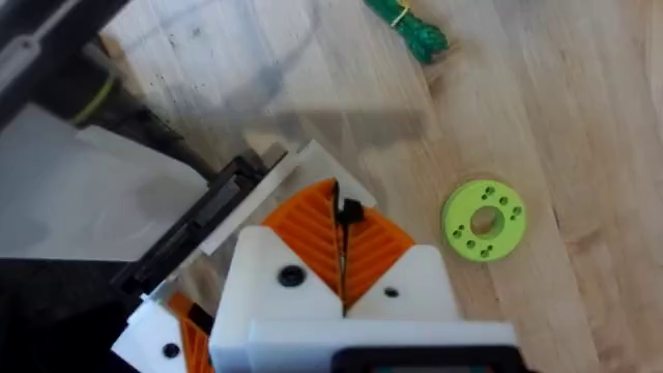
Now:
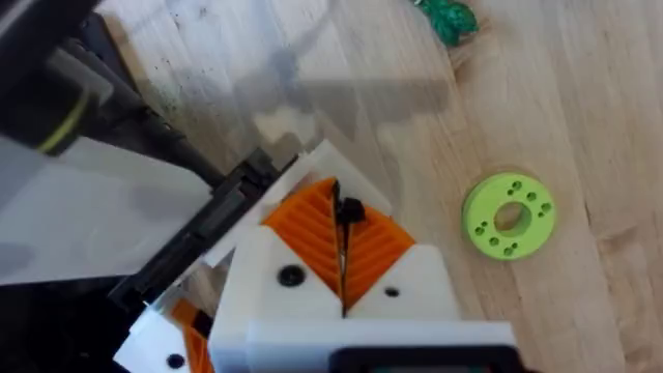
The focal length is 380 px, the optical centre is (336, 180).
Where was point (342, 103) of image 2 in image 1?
[326, 115]
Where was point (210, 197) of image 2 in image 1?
[207, 189]
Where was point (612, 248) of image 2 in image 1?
[580, 249]
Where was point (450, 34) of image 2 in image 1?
[423, 53]
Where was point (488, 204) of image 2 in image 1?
[464, 209]
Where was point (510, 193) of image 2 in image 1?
[484, 198]
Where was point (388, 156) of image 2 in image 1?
[370, 165]
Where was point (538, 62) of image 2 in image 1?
[504, 78]
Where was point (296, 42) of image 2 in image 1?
[283, 61]
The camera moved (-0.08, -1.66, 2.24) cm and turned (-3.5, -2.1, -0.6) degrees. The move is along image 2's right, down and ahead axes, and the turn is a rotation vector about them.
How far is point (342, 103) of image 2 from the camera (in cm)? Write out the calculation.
In image 1: (326, 115)
Lens distortion: small
With the camera's turn undone = (326, 115) rotated by (3.5, 2.1, 0.6) degrees = (341, 91)
Parallax in y = 91 - 103 = -12 px
Pixels from centre = 91 - 180 = -89 px
Depth = (focal length * move down - pixels from centre * move ahead) / parallax = (380 * (-1.66) - (-89) * 2.24) / (-12) = (-630.8 - (-199.36)) / (-12) = -431.44 / (-12) = 36.0 cm
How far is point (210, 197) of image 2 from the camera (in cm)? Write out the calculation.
In image 1: (207, 189)
Lens distortion: small
With the camera's turn undone = (207, 189) rotated by (3.5, 2.1, 0.6) degrees = (222, 165)
Parallax in y = 165 - 197 = -32 px
Pixels from centre = 165 - 180 = -15 px
Depth = (focal length * move down - pixels from centre * move ahead) / parallax = (380 * (-1.66) - (-15) * 2.24) / (-32) = (-630.8 - (-33.6)) / (-32) = -597.2 / (-32) = 18.7 cm
